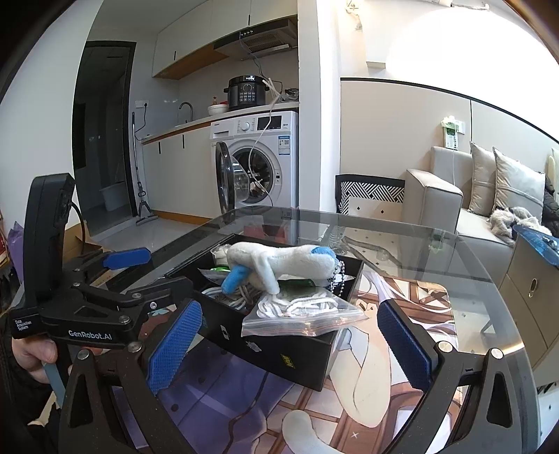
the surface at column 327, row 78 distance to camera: 983 millimeters
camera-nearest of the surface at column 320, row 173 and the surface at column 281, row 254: The surface at column 281, row 254
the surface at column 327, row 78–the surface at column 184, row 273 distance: 1311 millimeters
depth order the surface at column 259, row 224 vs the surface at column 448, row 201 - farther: The surface at column 448, row 201
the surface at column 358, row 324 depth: 226 millimeters
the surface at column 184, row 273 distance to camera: 215 millimeters
